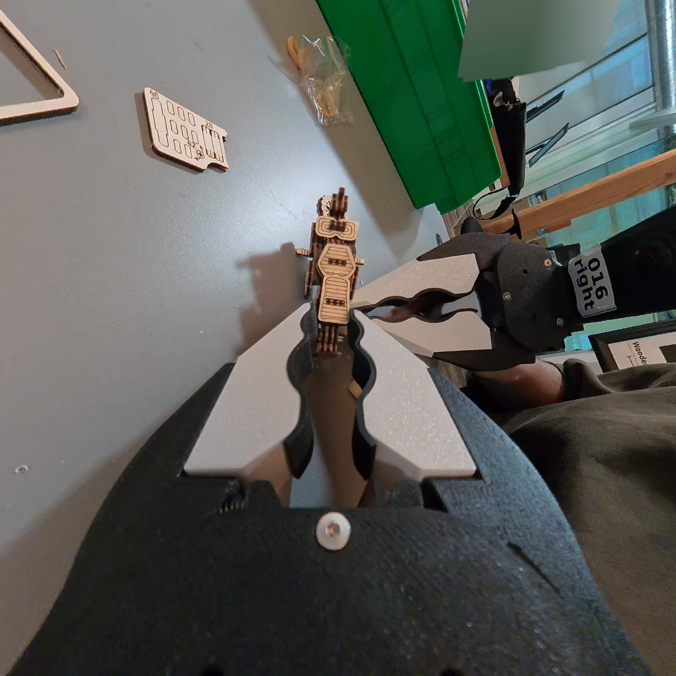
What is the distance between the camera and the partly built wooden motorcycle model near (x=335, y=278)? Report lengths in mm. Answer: Around 140 millimeters.
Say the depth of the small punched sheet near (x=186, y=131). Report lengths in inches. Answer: That's 5.0 inches.
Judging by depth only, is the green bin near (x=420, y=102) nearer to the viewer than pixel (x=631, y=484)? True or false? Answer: False.
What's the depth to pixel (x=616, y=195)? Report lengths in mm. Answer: Somewhere near 1972 millimeters.
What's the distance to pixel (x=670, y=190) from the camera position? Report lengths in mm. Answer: Somewhere near 4366 millimeters.
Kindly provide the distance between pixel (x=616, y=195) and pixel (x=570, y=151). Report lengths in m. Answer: Around 4.103 meters, point to point.
